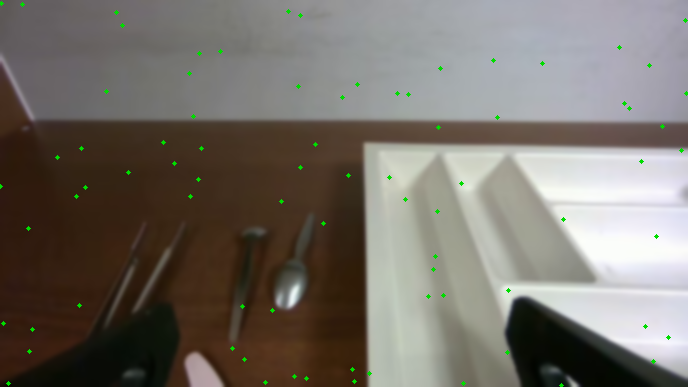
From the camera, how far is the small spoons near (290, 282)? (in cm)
30.2
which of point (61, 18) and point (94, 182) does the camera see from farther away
point (61, 18)
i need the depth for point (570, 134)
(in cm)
57.5
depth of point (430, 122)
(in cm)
61.5
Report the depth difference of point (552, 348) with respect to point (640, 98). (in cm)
-51.8
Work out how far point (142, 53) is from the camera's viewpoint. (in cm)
56.0
